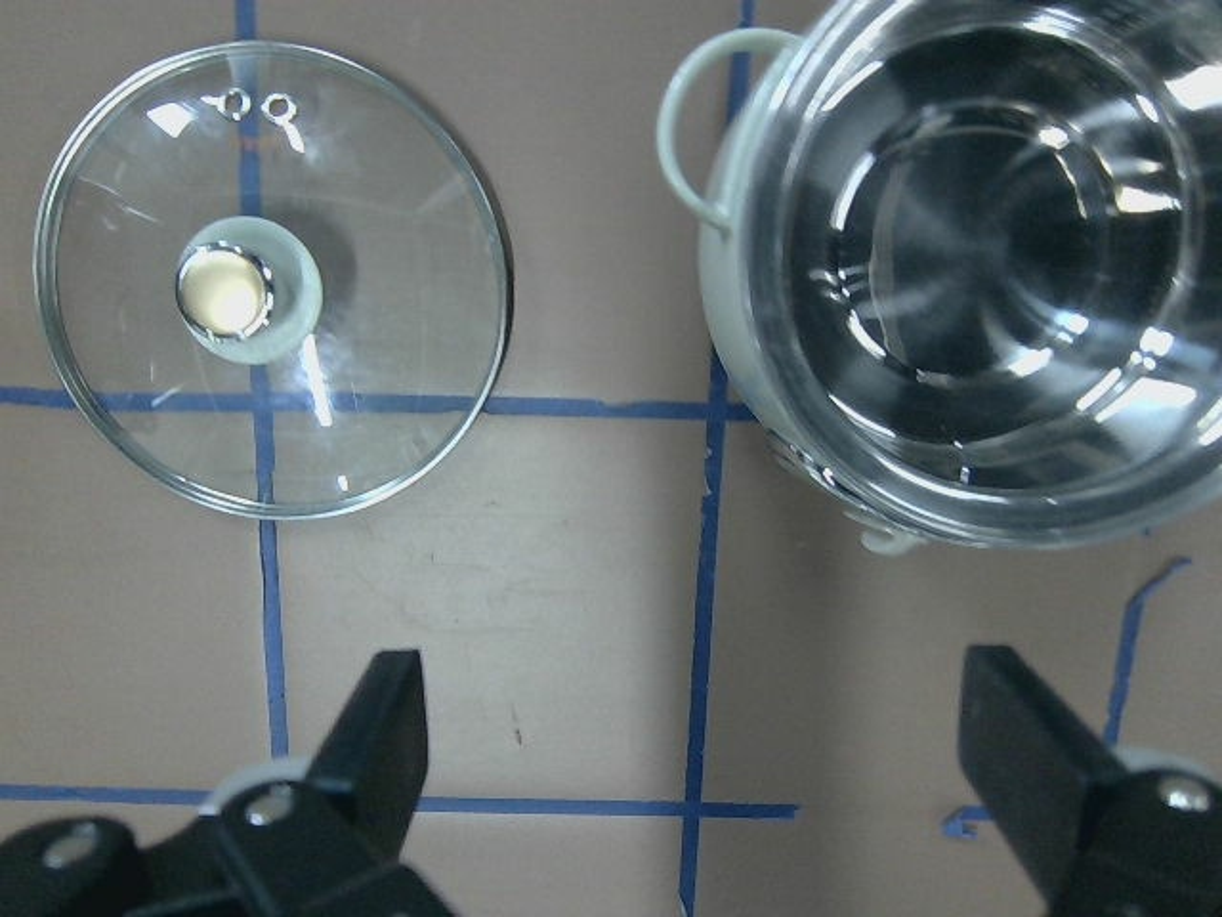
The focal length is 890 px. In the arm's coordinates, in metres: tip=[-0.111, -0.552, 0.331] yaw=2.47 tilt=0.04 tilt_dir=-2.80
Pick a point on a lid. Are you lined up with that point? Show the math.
Lid: pixel (273, 247)
Going straight down, the gripper lands at: (649, 425)
Gap right in the picture: about -0.171 m
Gap up in the picture: about 0.094 m
Picture right, in the arm's axes = (cos(yaw), sin(yaw)) = (cos(2.47), sin(2.47)) = (-0.783, 0.622)
Picture up, in the arm's axes = (-sin(yaw), cos(yaw)) = (-0.622, -0.783)
Move = gap right * picture right + gap up * picture up = -0.171 * (-0.783, 0.622) + 0.094 * (-0.622, -0.783) = (0.075, -0.180) m
New position = tip + move = (-0.111, -0.552) + (0.075, -0.180) = (-0.036, -0.732) m
Distance to move = sqrt(0.075^2 + (-0.180)^2) = 0.195 m
Lined up (within 0.02 m)? 0.195 >= 0.02, so no
